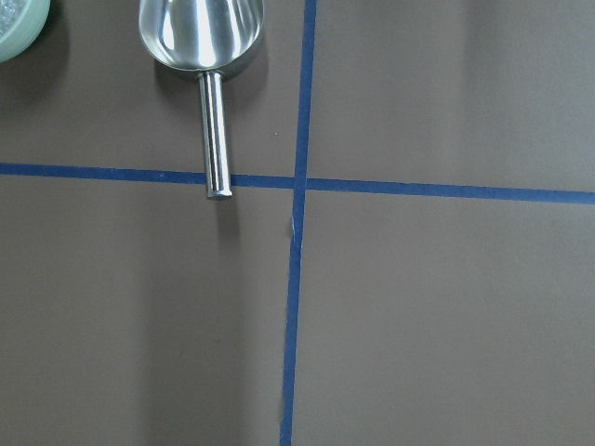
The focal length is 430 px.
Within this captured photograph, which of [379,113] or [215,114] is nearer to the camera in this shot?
[215,114]

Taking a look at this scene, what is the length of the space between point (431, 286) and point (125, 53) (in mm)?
331

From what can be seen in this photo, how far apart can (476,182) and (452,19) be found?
5.57 inches

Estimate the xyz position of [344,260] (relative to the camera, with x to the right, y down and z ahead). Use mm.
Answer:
(39, 33, 368)

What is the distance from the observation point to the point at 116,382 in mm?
370

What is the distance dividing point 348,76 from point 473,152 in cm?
12.5

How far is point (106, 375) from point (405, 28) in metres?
0.39

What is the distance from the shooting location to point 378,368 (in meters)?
0.37

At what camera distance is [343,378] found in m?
0.37

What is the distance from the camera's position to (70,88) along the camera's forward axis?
14.58 inches

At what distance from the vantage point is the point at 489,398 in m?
0.37

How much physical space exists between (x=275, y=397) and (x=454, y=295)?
17.5 centimetres

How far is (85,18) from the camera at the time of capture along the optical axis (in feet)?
1.21

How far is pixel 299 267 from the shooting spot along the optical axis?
14.49 inches

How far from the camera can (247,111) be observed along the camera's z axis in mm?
368

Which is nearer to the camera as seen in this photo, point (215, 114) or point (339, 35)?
point (215, 114)

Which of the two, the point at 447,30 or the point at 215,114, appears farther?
the point at 447,30

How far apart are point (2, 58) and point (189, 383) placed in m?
0.30

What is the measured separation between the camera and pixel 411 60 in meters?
0.37

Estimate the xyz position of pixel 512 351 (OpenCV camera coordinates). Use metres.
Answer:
(0.182, 0.111, 0.366)

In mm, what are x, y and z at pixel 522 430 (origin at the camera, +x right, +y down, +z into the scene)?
(191, 179, 365)
